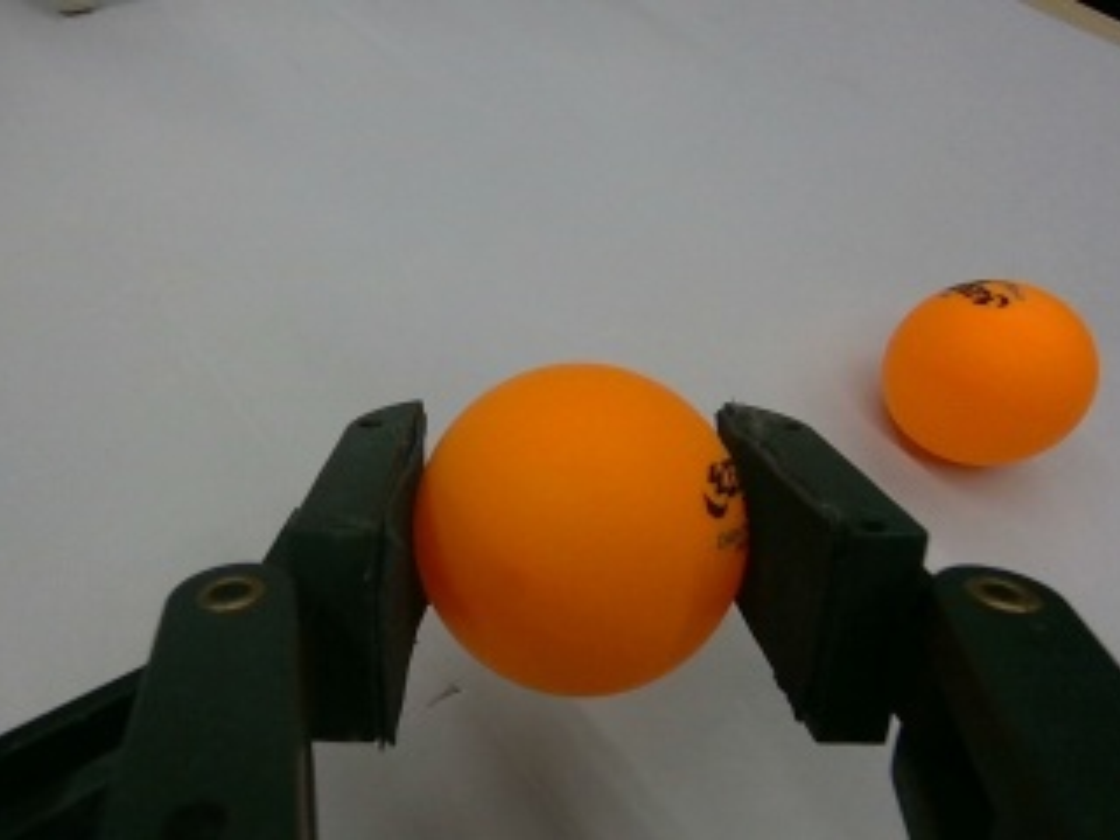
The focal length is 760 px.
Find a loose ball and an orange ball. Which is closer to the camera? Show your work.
Loose ball: pixel (988, 372), depth ≈ 15.0 cm
Orange ball: pixel (575, 526), depth ≈ 6.8 cm
Comparison: 6.8 < 15.0
Closer to the camera: orange ball
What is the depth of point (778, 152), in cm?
24.6
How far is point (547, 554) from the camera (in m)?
0.068
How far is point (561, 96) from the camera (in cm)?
25.2
